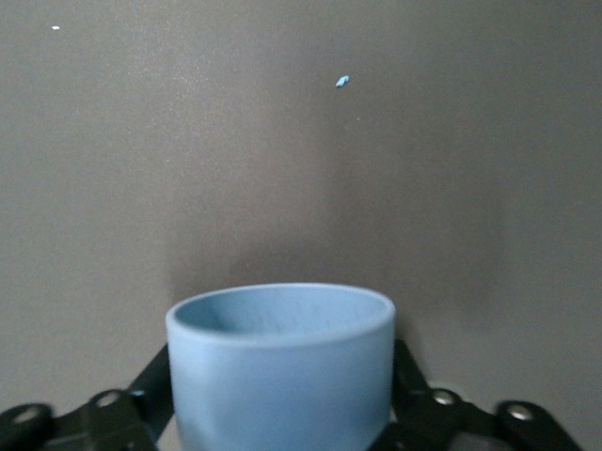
depth check: the spot at (245, 259) vs the spot at (212, 366), which is farther

The spot at (245, 259).

Give me the depth of the cup at (282, 377). Give it in cm.

10.5 cm.

So how far away from us is the spot at (213, 382) in this picture, in cm?

10.8 cm.

Looking at this photo, what's the depth of the spot at (111, 156), in cm?

19.0 cm.

How far is it from the cup at (282, 377) over to the spot at (220, 406), in cm?

2.1 cm.

From the camera, how far is the spot at (171, 75), in cm?

19.4 cm.

between the spot at (220, 406) and the spot at (547, 108) which is further from camera

The spot at (547, 108).

